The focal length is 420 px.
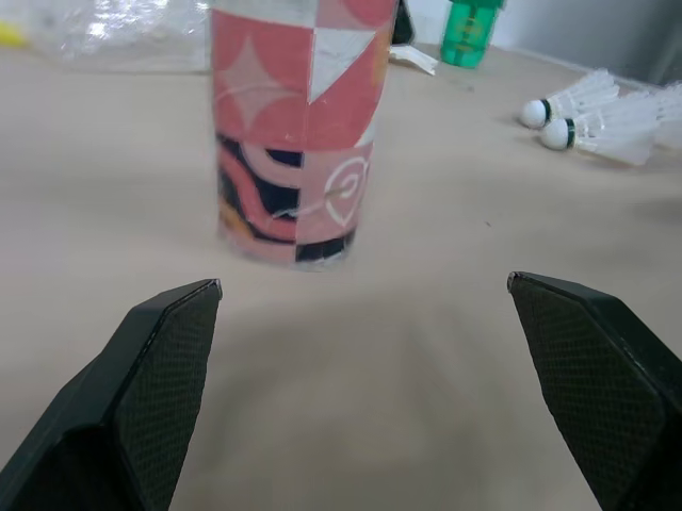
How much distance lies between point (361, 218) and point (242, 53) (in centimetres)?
9.7

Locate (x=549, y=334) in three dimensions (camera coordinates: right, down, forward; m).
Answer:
(0.043, 0.016, 0.085)

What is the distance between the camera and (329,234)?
0.178m

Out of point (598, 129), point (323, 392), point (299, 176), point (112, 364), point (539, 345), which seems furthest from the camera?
point (598, 129)

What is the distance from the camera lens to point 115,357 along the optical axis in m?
0.065

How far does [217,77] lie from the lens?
5.77 inches

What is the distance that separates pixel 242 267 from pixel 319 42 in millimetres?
87

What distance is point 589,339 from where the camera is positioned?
72mm

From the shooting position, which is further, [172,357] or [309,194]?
[309,194]

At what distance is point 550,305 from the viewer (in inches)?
3.37

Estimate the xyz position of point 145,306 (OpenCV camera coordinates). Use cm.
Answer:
(-3.6, 0.9, 7.7)

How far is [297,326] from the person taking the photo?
14.3 centimetres

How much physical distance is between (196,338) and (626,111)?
15.39 inches

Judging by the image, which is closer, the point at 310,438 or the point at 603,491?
the point at 603,491

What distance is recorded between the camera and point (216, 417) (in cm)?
10.7

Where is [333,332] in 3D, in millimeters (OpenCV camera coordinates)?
(-3, 26, 143)

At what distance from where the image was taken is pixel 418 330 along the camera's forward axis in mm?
149

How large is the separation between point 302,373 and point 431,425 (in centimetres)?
4.0

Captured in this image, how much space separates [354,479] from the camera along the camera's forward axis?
0.103 m

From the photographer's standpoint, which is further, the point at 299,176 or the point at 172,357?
the point at 299,176

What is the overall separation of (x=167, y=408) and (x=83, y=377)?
0.58 inches

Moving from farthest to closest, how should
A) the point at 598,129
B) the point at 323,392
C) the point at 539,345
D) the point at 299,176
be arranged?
1. the point at 598,129
2. the point at 299,176
3. the point at 323,392
4. the point at 539,345
